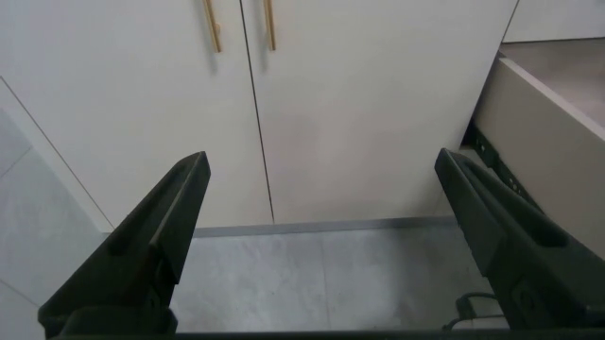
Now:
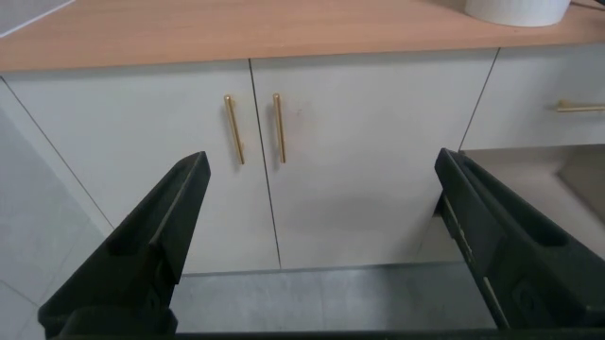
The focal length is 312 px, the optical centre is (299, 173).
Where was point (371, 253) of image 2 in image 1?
[381, 204]
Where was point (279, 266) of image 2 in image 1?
[272, 220]
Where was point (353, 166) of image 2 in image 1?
[362, 67]
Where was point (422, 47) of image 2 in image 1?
out of view
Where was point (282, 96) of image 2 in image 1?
out of view
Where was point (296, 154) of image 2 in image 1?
[289, 43]
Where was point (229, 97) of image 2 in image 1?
out of view
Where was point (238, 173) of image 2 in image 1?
[216, 72]
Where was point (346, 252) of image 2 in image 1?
[352, 202]
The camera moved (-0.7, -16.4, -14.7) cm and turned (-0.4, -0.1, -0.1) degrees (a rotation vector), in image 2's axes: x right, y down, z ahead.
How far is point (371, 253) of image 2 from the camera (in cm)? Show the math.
In image 1: (381, 204)
Lens distortion: small
Corrected for the turn = (381, 204) rotated by (0.4, 0.1, 0.1) degrees = (381, 202)
Parallax in y = 202 - 253 = -51 px
Pixels from centre = 202 - 173 = 29 px
Depth = (focal length * move down - pixels from centre * move ahead) / parallax = (312 * (-16.4) - 29 * (-14.7)) / (-51) = (-5116.8 - (-426.3)) / (-51) = -4690.5 / (-51) = 92.0 cm
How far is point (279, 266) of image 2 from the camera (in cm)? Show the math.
In image 1: (272, 220)
Lens distortion: small
Corrected for the turn = (272, 220) rotated by (0.4, 0.1, 0.1) degrees = (272, 218)
Parallax in y = 218 - 266 = -48 px
Pixels from centre = 218 - 173 = 45 px
Depth = (focal length * move down - pixels from centre * move ahead) / parallax = (312 * (-16.4) - 45 * (-14.7)) / (-48) = (-5116.8 - (-661.5)) / (-48) = -4455.3 / (-48) = 92.8 cm
